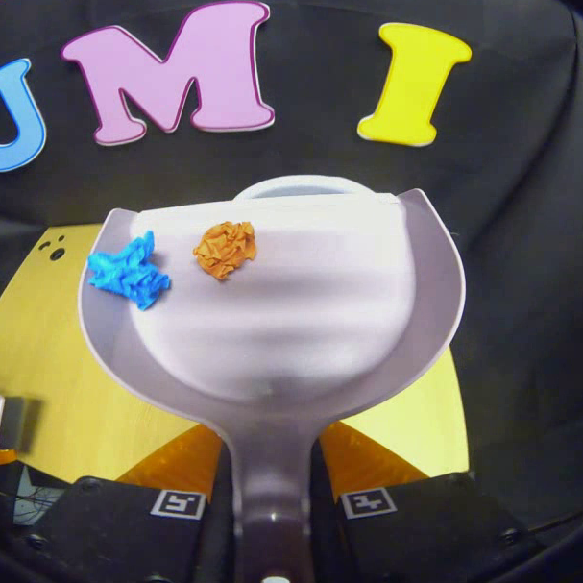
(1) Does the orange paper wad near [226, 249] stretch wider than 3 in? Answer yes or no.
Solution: no
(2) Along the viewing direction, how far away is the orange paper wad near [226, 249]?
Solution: about 7.2 in
